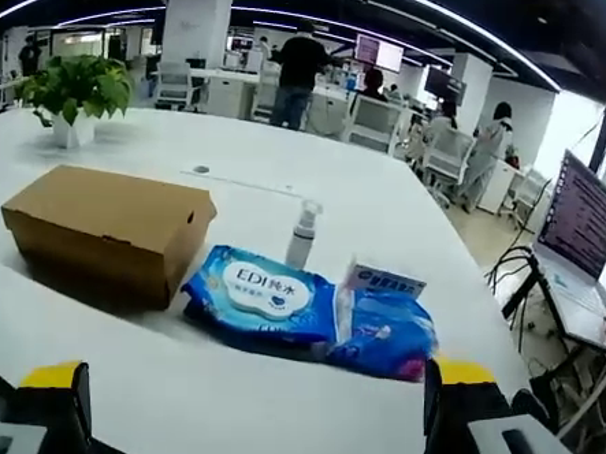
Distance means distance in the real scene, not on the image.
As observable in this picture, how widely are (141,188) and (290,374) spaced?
31.5 centimetres

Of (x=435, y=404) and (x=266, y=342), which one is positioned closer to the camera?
(x=435, y=404)

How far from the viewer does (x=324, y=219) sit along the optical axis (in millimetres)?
595

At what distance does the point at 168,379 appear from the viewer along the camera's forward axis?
0.242 metres

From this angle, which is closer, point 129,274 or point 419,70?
point 129,274

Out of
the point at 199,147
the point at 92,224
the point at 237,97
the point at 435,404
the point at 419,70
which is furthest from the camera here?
the point at 419,70

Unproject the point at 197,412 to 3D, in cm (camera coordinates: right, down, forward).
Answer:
(-9.5, 18.1, 22.4)

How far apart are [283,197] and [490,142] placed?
3.236 metres

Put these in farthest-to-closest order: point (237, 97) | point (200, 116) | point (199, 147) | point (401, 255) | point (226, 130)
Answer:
point (237, 97) → point (200, 116) → point (226, 130) → point (199, 147) → point (401, 255)

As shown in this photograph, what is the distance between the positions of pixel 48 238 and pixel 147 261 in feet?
0.533

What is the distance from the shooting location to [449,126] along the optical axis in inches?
103.88

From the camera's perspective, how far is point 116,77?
62.5 cm

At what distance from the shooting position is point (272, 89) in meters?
2.965

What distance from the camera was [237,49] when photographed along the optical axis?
5138 millimetres

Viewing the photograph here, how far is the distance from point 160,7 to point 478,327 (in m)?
6.981

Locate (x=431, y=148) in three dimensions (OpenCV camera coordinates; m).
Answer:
(1.377, -0.823, 2.752)

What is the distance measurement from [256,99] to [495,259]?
3.208 metres

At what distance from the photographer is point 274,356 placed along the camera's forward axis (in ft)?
1.000

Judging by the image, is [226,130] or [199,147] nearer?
[199,147]

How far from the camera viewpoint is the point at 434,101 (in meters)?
3.261

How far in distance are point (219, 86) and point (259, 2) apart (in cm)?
398.8

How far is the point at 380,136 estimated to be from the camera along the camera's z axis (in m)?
2.522

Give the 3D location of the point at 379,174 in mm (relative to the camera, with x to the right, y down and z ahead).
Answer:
(264, -178, 948)
